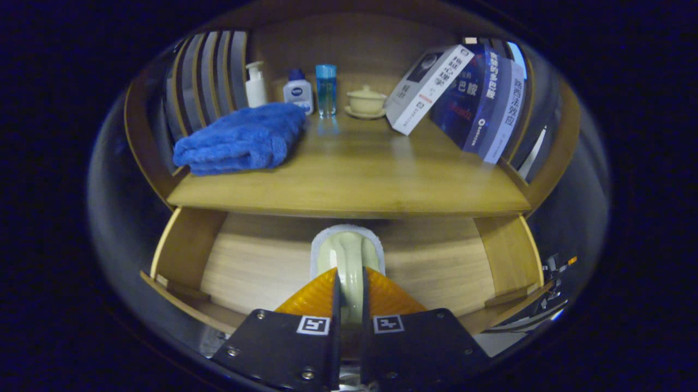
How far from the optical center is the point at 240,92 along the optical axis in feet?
0.90

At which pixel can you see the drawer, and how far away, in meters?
[256,261], 0.234 meters

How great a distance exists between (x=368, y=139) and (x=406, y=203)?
152 mm

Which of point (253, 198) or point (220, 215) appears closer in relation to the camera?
point (253, 198)

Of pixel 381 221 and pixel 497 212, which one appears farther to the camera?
pixel 381 221

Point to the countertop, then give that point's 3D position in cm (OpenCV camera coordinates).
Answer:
(349, 174), at (-0.4, -3.7, 19.6)

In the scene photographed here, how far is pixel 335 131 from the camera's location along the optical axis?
0.933ft

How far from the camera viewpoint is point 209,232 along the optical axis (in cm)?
22.9

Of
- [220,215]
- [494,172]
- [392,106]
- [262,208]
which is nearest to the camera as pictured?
[262,208]

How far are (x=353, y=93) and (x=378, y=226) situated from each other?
0.29 metres

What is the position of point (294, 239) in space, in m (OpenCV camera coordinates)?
(-0.092, 0.065, 0.265)

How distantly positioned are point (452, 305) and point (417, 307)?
0.618 feet

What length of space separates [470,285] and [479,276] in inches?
1.00

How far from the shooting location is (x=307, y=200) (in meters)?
0.17

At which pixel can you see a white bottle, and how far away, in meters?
(298, 93), 0.297 meters

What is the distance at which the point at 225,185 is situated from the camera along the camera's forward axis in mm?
177

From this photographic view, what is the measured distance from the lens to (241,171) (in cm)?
19.7

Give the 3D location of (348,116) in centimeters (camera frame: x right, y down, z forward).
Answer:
(-1.0, -21.6, 34.5)

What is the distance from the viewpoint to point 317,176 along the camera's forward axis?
191 millimetres

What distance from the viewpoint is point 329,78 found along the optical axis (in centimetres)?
25.7
